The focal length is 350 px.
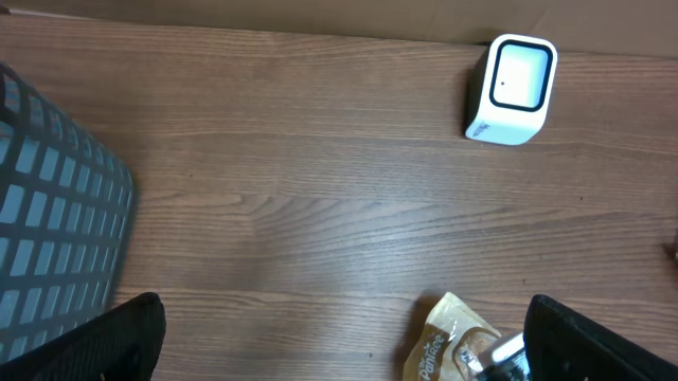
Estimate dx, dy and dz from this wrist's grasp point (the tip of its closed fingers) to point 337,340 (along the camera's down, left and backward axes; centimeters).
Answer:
(15.2, 0.4, -33.2)

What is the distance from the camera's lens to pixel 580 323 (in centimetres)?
7.3

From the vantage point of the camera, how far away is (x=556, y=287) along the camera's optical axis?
45.7 cm

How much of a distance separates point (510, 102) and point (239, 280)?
41.4 centimetres

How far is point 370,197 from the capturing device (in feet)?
1.54

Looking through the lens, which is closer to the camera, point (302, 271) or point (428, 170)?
point (302, 271)

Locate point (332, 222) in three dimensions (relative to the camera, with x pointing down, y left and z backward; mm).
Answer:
(41, 12, -459)

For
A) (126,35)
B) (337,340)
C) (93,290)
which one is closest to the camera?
(93,290)

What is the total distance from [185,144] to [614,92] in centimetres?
64.8

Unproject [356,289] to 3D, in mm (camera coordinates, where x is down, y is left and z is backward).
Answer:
(126, -20, -442)

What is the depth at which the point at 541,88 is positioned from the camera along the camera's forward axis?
438 mm

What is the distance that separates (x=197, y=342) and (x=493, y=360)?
0.34 metres

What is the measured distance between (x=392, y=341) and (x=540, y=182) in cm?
30.4

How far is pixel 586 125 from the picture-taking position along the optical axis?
0.51 meters

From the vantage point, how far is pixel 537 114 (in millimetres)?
441

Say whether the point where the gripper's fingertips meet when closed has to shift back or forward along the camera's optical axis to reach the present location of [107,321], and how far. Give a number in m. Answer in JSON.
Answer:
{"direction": "back", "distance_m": 0.020}

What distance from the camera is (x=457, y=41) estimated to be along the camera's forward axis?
53.1 cm

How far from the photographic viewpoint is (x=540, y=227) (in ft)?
1.56

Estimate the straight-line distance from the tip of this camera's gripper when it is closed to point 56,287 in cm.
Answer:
31.2

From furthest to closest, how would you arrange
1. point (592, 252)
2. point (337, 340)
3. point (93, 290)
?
point (592, 252) → point (337, 340) → point (93, 290)

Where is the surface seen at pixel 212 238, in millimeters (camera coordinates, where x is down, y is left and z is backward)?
(61, 167, -445)

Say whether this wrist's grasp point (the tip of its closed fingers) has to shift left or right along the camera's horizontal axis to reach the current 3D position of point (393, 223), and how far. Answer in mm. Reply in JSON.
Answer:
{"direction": "right", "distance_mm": 71}

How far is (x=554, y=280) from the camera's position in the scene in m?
0.46

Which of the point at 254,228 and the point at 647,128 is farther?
the point at 647,128

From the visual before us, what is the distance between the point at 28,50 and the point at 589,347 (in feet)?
2.27

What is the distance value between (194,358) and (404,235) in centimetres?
30.2
